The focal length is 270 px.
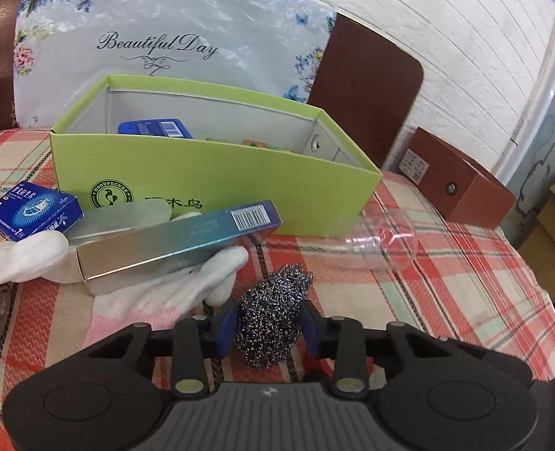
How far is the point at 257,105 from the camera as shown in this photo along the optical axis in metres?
0.314

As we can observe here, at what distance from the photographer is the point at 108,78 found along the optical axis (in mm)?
231

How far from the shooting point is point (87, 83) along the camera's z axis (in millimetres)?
281

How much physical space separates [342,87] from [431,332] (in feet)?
1.229

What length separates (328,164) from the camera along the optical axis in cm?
21.2

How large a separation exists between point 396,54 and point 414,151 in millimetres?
206

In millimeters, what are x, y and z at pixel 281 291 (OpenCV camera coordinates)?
(2, 36, 144)

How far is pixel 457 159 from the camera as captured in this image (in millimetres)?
405

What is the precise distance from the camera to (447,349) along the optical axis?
7.0cm

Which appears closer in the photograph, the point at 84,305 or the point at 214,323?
the point at 214,323

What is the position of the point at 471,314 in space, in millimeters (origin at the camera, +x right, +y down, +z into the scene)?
(249, 109, 271)

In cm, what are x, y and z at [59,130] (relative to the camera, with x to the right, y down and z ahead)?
(-15.1, -7.0, 13.8)

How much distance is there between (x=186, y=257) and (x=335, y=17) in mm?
392

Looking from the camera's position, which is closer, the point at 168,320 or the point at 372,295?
the point at 168,320

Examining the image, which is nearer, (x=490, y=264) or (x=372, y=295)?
(x=372, y=295)

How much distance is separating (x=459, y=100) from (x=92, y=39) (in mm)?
706

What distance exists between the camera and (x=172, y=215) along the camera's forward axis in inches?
8.22

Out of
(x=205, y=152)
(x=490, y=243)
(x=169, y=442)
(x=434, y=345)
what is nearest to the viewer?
(x=169, y=442)

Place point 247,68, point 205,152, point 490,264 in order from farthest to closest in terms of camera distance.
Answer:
point 490,264, point 247,68, point 205,152

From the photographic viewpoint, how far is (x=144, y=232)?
15.2 cm

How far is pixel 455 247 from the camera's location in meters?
0.382

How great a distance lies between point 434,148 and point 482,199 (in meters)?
0.139

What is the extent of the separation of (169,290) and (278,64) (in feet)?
1.122
